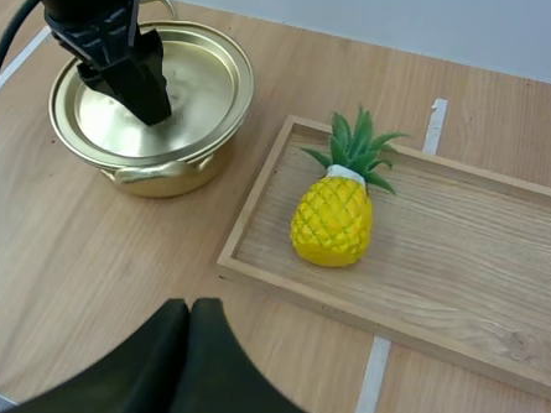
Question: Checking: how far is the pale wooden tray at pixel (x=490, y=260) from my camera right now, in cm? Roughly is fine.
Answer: approximately 38 cm

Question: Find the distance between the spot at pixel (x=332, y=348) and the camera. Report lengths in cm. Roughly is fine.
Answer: approximately 36 cm

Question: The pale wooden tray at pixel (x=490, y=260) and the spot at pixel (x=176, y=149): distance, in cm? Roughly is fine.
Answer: approximately 26 cm

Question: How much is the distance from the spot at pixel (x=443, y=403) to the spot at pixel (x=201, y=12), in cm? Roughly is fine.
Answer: approximately 47 cm

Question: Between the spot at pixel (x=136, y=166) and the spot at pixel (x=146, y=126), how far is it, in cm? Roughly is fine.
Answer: approximately 4 cm

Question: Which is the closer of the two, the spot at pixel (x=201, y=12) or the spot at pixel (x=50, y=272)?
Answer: the spot at pixel (x=50, y=272)

